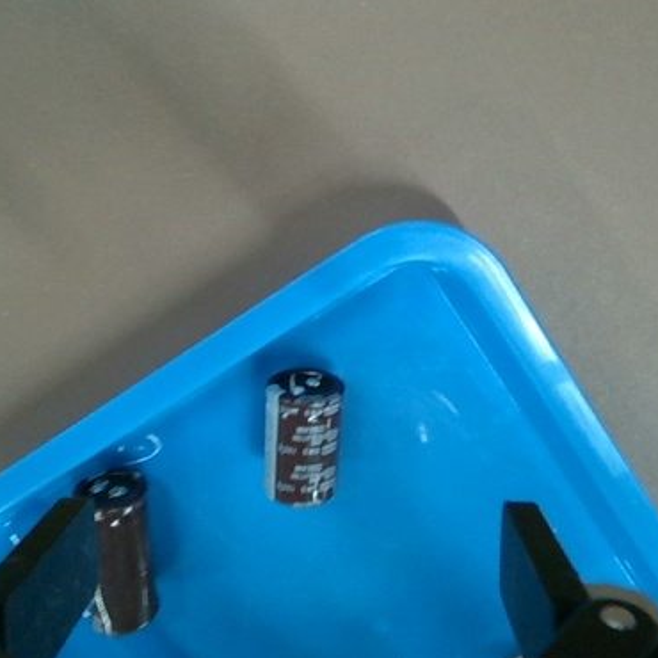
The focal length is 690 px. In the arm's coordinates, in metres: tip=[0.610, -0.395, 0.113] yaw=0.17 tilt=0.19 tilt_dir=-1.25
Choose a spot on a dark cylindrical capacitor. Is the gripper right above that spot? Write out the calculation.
Dark cylindrical capacitor: pixel (303, 395)
Going straight down, the gripper lands at: (307, 355)
Offset right in the picture ≈ -0.001 m
Offset up in the picture ≈ -0.006 m
Picture right, in the arm's axes = (cos(yaw), sin(yaw)) = (cos(0.17), sin(0.17)) = (0.986, 0.169)
Picture up, in the arm's axes = (-sin(yaw), cos(yaw)) = (-0.169, 0.986)
Move = offset right * picture right + offset up * picture up = -0.001 * (0.986, 0.169) + (-0.006) * (-0.169, 0.986) = (0.000, -0.006) m
Goal = tip + move = (0.610, -0.395) + (0.000, -0.006) = (0.610, -0.401) m
Distance to move = sqrt(0.000^2 + (-0.006)^2) = 0.006 m
Lined up (within 0.02 m)? 0.006 < 0.02, so yes
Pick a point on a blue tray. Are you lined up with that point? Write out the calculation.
Blue tray: pixel (365, 591)
Going straight down, the gripper lands at: (307, 355)
Offset right in the picture ≈ 0.022 m
Offset up in the picture ≈ -0.115 m
Picture right, in the arm's axes = (cos(yaw), sin(yaw)) = (cos(0.17), sin(0.17)) = (0.986, 0.169)
Picture up, in the arm's axes = (-sin(yaw), cos(yaw)) = (-0.169, 0.986)
Move = offset right * picture right + offset up * picture up = 0.022 * (0.986, 0.169) + (-0.115) * (-0.169, 0.986) = (0.041, -0.110) m
Goal = tip + move = (0.610, -0.395) + (0.041, -0.110) = (0.651, -0.505) m
Distance to move = sqrt(0.041^2 + (-0.110)^2) = 0.117 m
Lined up (within 0.02 m)? 0.117 >= 0.02, so no
